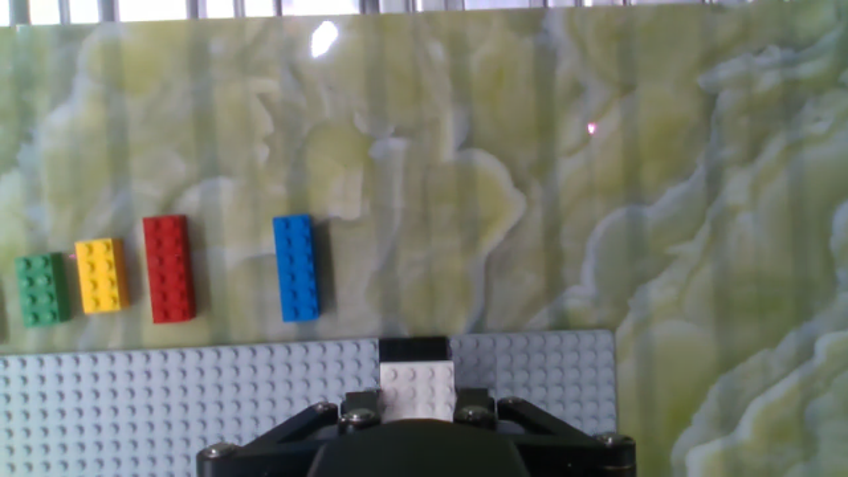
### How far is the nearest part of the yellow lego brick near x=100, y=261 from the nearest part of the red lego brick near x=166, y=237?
10 millimetres.

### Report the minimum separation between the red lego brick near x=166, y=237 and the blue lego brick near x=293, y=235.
38 millimetres.

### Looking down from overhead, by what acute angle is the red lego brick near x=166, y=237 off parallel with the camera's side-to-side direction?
84 degrees.

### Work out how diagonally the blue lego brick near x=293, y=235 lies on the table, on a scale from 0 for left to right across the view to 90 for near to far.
84 degrees.

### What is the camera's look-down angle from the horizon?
87 degrees.

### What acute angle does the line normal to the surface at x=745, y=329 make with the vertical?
0 degrees.

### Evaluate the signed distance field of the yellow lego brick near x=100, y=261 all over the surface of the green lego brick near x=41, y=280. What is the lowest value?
9 millimetres.

